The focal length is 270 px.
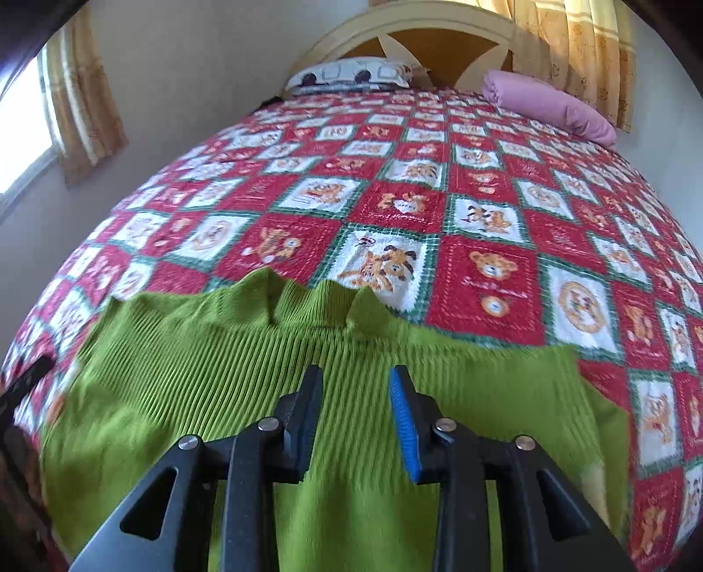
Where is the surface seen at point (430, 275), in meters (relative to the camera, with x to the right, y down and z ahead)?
(0.060, -0.022, 0.206)

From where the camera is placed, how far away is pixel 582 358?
144 mm

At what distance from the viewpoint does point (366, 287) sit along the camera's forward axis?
0.628 feet

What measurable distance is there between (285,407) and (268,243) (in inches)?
7.45

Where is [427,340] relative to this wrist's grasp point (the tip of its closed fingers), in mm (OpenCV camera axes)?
(44, -13, 33)

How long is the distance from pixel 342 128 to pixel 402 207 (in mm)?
368

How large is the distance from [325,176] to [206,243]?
0.172 metres

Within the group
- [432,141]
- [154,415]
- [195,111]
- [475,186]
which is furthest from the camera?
[195,111]

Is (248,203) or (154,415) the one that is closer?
(154,415)

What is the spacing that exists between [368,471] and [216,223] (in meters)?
0.298

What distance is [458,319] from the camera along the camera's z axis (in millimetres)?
178

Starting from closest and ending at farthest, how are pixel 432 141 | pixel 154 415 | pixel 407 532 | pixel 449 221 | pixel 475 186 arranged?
pixel 407 532, pixel 154 415, pixel 449 221, pixel 475 186, pixel 432 141

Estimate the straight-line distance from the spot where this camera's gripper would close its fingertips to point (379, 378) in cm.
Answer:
1.8

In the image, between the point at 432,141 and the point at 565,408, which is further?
the point at 432,141

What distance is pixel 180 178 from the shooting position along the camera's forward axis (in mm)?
442

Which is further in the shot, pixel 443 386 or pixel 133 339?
pixel 133 339

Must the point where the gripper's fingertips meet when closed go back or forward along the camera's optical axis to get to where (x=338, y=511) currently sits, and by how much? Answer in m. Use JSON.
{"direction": "back", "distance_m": 0.035}

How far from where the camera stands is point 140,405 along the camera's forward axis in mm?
133

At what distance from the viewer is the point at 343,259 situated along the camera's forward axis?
0.223 metres

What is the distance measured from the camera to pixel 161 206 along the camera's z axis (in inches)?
14.41

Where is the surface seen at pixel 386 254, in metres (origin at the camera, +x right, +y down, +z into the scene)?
(0.027, -0.040, 0.223)

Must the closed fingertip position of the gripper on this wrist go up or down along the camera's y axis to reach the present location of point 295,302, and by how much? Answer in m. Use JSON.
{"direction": "up", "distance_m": 0.037}

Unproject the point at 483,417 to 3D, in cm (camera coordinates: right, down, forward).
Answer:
(6.4, 5.7, 11.5)

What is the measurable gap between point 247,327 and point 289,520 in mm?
122

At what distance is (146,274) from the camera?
0.812 feet

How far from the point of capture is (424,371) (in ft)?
0.472

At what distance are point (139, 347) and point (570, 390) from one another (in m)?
0.288
